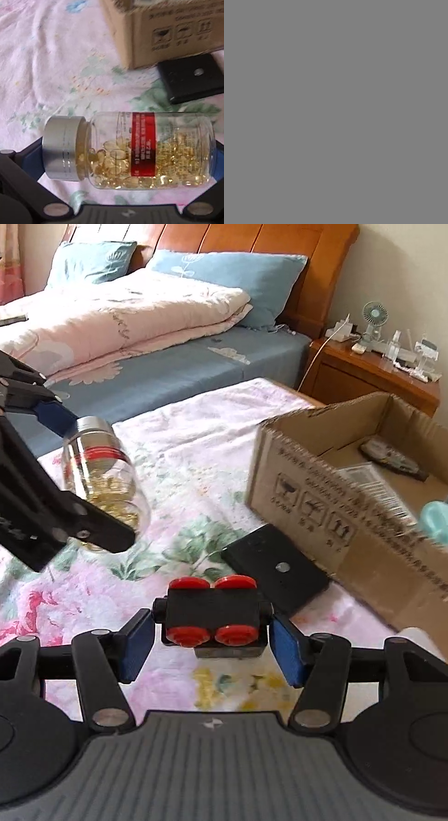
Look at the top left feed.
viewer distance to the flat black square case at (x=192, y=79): 23 cm
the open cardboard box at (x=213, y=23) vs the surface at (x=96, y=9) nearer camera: The open cardboard box at (x=213, y=23)
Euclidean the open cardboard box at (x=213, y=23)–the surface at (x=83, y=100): 15 cm
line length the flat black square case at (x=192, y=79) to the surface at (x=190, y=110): 3 cm
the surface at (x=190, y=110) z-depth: 22 cm
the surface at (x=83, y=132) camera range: 13 cm
